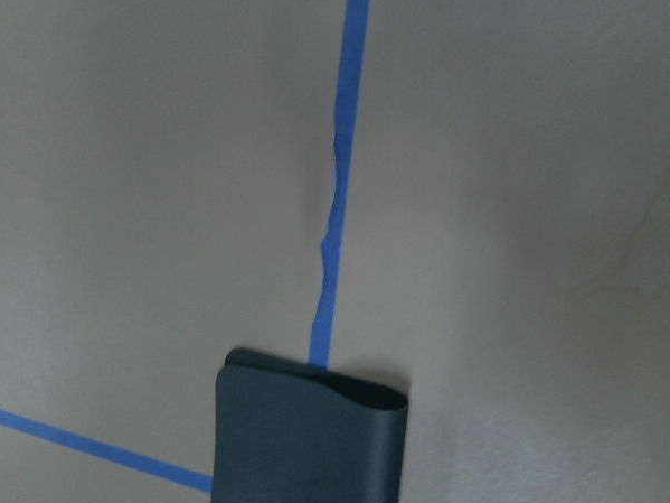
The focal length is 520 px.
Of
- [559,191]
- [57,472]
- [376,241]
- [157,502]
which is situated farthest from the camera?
[57,472]

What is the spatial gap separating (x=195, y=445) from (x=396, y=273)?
0.484 feet

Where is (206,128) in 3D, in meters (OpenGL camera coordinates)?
(-0.061, 0.059, -0.247)

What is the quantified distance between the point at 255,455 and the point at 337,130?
16.4 cm

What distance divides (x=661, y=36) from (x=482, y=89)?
0.064 metres

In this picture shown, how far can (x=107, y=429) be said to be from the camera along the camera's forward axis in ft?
0.968

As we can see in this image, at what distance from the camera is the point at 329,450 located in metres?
0.243

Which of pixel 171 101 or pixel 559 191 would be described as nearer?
pixel 559 191

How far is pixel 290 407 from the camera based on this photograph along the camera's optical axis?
248 mm

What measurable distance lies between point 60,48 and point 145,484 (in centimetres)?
24.0

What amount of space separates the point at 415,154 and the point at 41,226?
0.688 feet

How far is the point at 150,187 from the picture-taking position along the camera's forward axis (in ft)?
0.857

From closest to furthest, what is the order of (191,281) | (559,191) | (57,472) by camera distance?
(559,191), (191,281), (57,472)

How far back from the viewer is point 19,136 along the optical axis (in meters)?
0.282

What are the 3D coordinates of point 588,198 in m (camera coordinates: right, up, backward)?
(0.100, 0.021, -0.202)

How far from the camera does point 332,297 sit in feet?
0.790

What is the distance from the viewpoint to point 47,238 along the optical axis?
28.7 centimetres

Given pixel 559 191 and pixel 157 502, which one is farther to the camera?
pixel 157 502

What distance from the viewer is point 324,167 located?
232 mm

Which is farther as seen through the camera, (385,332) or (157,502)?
(157,502)

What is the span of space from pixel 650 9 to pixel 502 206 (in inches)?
3.42

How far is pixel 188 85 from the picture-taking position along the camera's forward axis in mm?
246

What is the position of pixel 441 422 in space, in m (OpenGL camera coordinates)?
(0.048, -0.078, -0.233)
